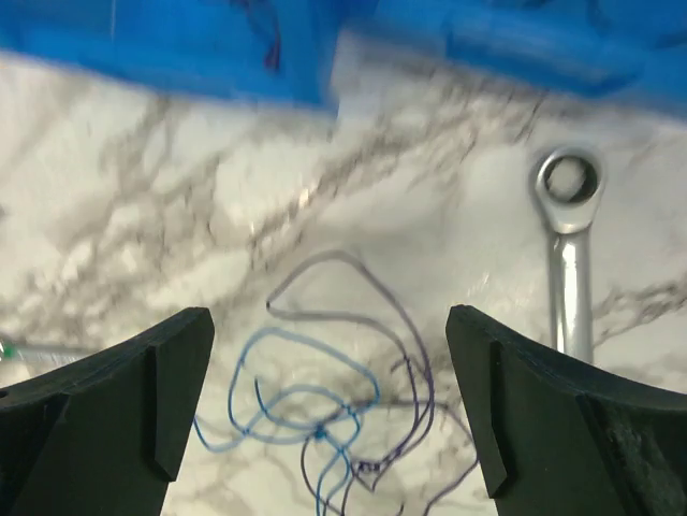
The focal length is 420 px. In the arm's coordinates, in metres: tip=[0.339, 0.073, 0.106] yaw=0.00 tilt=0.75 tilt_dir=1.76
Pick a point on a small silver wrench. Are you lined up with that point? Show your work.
Small silver wrench: pixel (569, 217)
Where the gripper would land if it went straight down: (364, 272)
Error right in the picture ≈ 0.104 m
Error up in the picture ≈ 0.030 m
Picture right, in the arm's axes = (cos(yaw), sin(yaw)) = (cos(0.00), sin(0.00)) = (1.000, 0.000)
Picture up, in the arm's axes = (-sin(yaw), cos(yaw)) = (0.000, 1.000)
Move = error right · picture right + error up · picture up = 0.104 · (1.000, 0.000) + 0.030 · (0.000, 1.000) = (0.104, 0.030) m
New position = tip + move = (0.339, 0.073) + (0.104, 0.030) = (0.443, 0.103) m
Length of the move = √(0.104² + 0.030²) = 0.108 m
Lined up (within 0.02 m)? 0.108 ≥ 0.02, so no
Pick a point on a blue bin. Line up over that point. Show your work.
Blue bin: pixel (230, 29)
Where the gripper would land if it went straight down: (364, 272)
Error right in the picture ≈ -0.068 m
Error up in the picture ≈ 0.131 m
Picture right, in the arm's axes = (cos(yaw), sin(yaw)) = (cos(0.00), sin(0.00)) = (1.000, 0.000)
Picture up, in the arm's axes = (-sin(yaw), cos(yaw)) = (0.000, 1.000)
Move = error right · picture right + error up · picture up = -0.068 · (1.000, 0.000) + 0.131 · (0.000, 1.000) = (-0.068, 0.131) m
New position = tip + move = (0.339, 0.073) + (-0.068, 0.131) = (0.271, 0.204) m
Length of the move = √((-0.068)² + 0.131²) = 0.148 m
Lined up already (within 0.02 m)? 0.148 ≥ 0.02, so no
